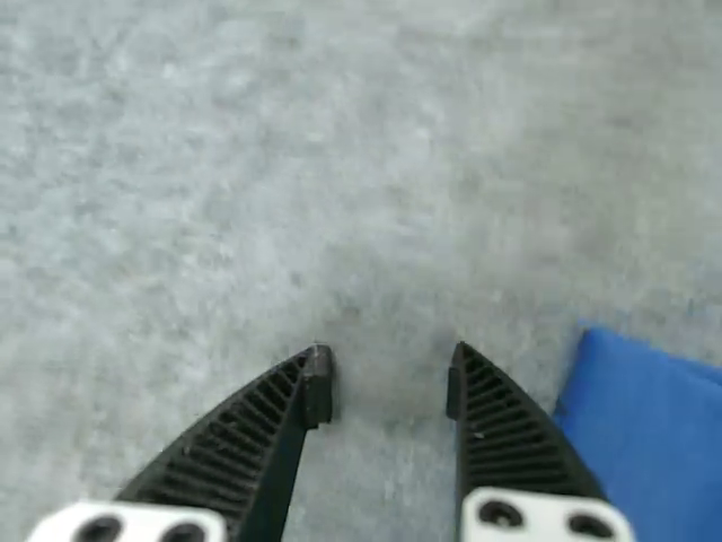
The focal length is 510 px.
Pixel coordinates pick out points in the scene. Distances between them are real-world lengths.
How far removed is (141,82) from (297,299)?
0.057m

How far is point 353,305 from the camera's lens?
0.389 ft

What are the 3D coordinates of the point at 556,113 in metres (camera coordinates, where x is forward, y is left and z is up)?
(0.116, -0.047, 0.034)

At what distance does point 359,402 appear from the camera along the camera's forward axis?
0.122 metres

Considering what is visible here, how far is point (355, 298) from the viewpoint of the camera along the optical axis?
0.118 metres

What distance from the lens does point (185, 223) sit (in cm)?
11.4

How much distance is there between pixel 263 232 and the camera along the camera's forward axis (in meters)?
0.115

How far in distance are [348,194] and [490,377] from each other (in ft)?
0.162

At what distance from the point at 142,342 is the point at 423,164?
7.5cm

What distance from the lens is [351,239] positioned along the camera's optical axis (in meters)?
0.117

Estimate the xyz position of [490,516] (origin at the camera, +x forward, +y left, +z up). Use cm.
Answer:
(7.3, -2.0, -3.5)

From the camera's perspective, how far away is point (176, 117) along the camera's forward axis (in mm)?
111

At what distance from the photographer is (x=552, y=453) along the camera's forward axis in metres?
0.088

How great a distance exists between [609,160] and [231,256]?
0.291 ft
